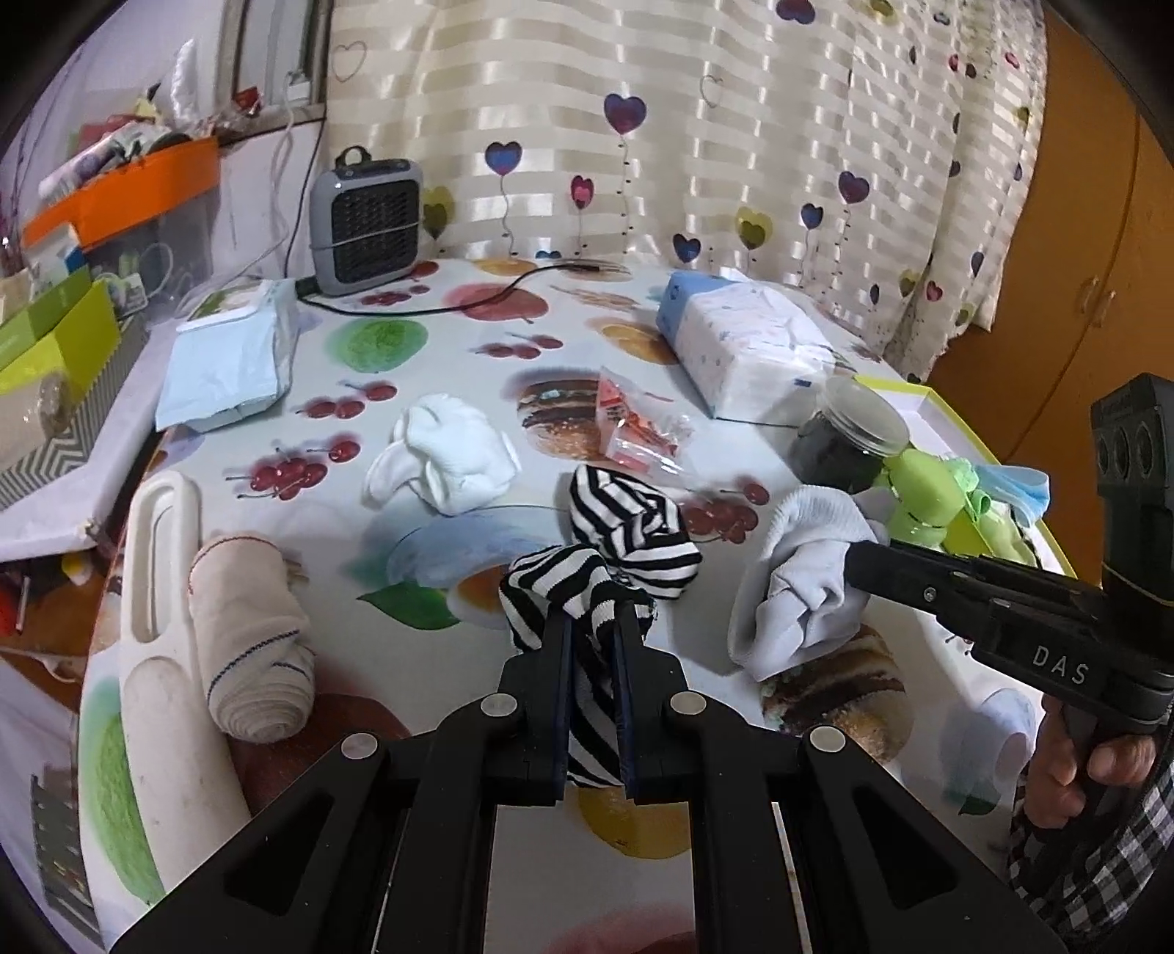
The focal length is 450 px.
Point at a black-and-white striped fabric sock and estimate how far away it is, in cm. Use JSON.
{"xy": [625, 518], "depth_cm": 19.0}
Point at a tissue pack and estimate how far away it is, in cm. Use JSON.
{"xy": [756, 356], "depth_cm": 26.4}
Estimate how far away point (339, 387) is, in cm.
26.9
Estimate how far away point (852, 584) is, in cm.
14.9
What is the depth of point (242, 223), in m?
0.409
